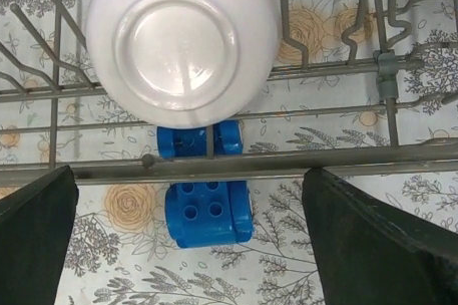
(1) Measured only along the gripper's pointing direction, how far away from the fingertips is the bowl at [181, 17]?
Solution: 0.087 m or so.
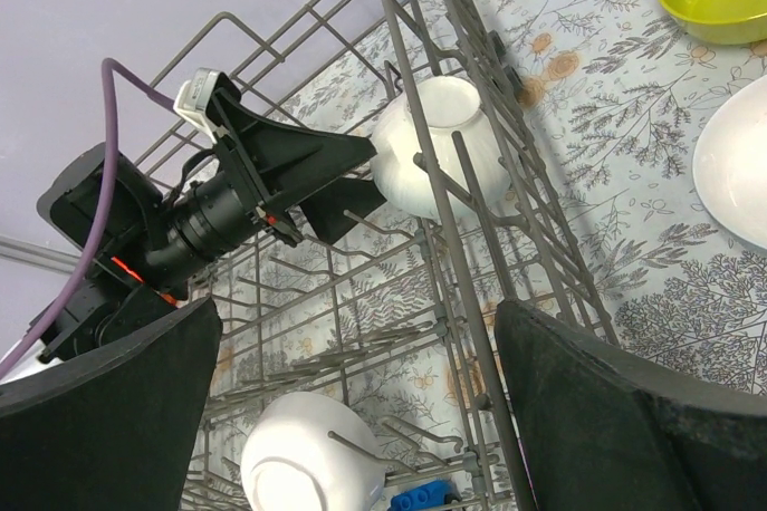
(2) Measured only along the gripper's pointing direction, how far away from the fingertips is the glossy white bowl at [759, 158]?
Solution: 0.153 m or so.
